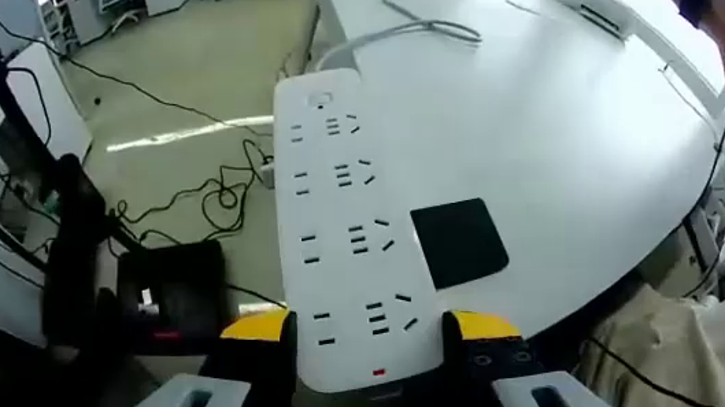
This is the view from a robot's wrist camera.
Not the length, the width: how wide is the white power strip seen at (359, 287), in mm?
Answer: The white power strip seen at (359, 287): about 71 millimetres.
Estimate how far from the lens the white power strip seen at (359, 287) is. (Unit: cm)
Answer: Its depth is about 13.3 centimetres.
